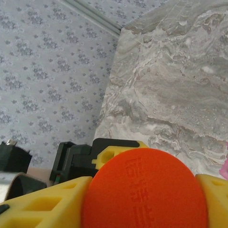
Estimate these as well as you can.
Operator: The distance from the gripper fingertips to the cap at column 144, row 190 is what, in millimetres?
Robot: 16 millimetres
